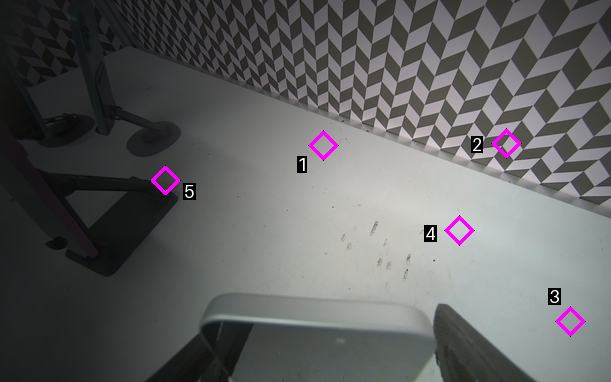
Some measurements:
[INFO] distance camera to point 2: 31.1cm
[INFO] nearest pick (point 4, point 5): point 4
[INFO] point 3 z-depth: 21.0cm
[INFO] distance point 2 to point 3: 21.9cm
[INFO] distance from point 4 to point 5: 42.0cm
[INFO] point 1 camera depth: 36.1cm
